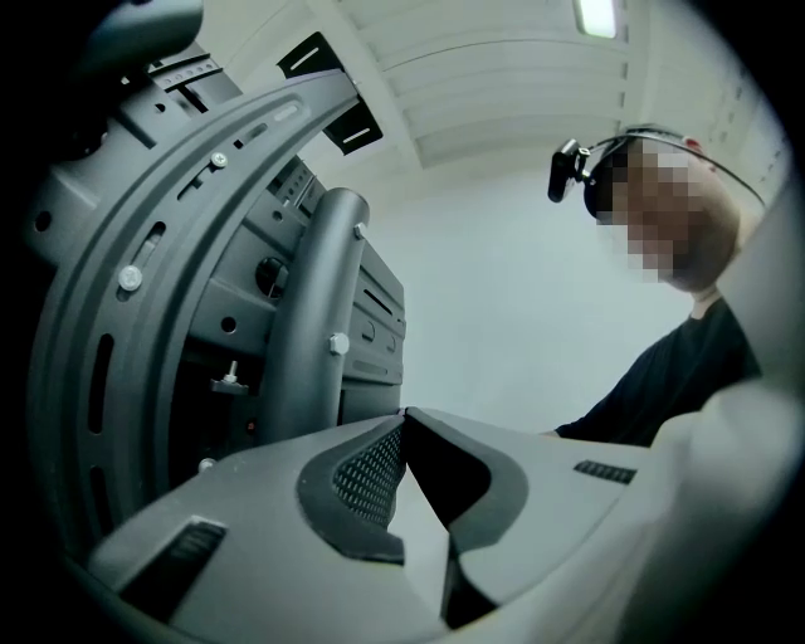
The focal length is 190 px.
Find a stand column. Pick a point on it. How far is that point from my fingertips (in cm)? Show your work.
Where the fingertips would meet: at (417, 408), depth ≈ 11.0 cm
Stand column: at (315, 313), depth ≈ 11.0 cm
Ahead = object depth - fingertip depth = 11.0 - 11.0 = 0.0 cm
Right of the fingertips ≈ -6.3 cm
Down from the fingertips ≈ -5.8 cm
Distance = sqrt(ahead^2 + right^2 + down^2) = sqrt(0.0^2 + (-6.3)^2 + (-5.8)^2) = 8.6 cm
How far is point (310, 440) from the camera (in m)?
0.072
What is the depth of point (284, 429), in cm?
10.1
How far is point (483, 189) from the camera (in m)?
0.887
